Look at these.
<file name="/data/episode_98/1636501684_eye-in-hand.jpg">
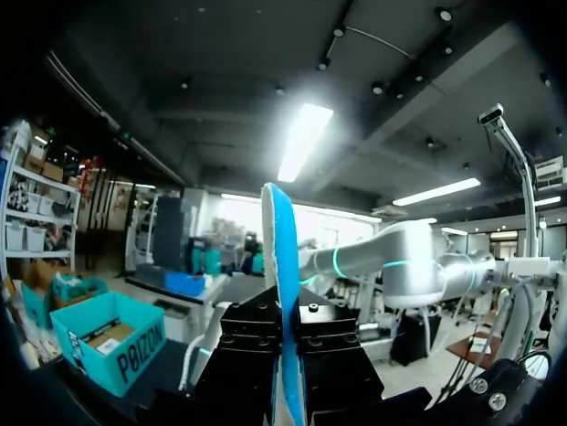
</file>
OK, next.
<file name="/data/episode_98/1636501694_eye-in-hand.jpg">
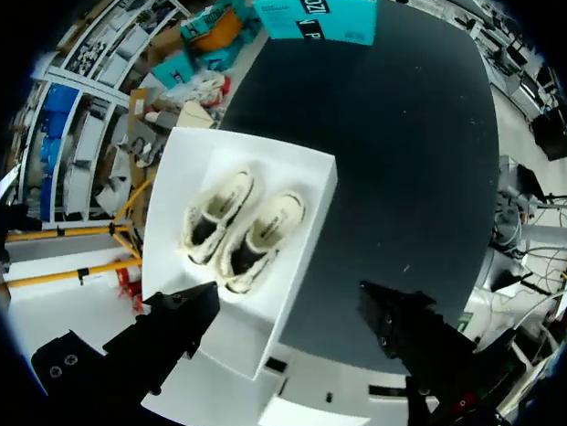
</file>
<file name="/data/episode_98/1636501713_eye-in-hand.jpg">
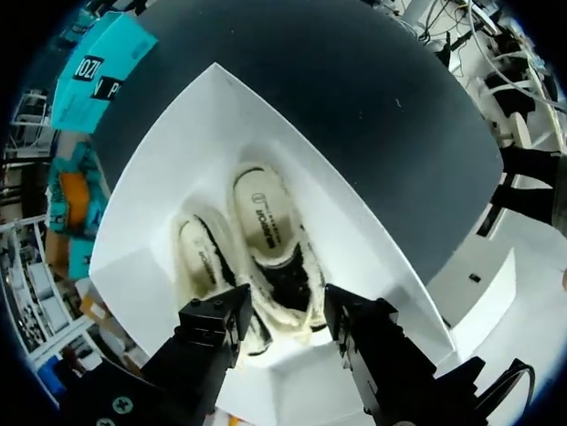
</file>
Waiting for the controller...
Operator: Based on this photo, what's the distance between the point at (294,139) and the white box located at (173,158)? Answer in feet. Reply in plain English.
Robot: Looks like 0.5 ft.
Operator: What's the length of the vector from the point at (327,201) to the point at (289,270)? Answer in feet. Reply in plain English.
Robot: It's about 0.3 ft.
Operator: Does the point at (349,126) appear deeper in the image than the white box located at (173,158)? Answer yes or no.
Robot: yes
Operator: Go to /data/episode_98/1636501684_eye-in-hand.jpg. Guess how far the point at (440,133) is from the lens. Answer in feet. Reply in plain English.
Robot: Around 7.0 ft.
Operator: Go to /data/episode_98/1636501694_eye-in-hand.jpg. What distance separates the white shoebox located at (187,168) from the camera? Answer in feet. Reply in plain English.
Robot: The camera is 1.2 ft from the white shoebox located at (187,168).
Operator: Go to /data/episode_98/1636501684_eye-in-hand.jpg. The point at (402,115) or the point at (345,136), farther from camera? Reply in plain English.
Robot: Farther: the point at (345,136)
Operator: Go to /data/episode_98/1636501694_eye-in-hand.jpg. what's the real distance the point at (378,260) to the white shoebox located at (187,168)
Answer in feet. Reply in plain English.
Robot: I get 1.4 ft.
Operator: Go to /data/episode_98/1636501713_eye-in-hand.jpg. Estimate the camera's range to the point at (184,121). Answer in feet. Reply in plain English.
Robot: It's about 0.5 ft away.
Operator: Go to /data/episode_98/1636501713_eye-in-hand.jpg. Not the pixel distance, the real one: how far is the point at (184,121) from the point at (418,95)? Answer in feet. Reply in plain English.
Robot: Straight line: 1.1 ft.
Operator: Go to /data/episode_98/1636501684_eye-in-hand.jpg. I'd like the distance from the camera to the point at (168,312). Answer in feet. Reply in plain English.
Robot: The camera is 4.5 ft from the point at (168,312).
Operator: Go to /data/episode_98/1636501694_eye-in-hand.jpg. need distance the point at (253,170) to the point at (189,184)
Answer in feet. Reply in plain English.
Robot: I get 0.5 ft.
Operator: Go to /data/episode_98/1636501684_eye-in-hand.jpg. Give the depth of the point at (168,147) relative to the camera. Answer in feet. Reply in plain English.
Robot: Depth: 11.1 ft.
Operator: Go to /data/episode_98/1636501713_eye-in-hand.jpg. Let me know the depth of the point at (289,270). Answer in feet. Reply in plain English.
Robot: Close to 0.6 ft.
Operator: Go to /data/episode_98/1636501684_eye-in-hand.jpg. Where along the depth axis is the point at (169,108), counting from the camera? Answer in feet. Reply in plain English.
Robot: Close to 8.1 ft.
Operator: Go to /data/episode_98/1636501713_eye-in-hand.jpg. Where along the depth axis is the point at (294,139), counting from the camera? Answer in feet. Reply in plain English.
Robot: The point at (294,139) sits about 0.8 ft away.
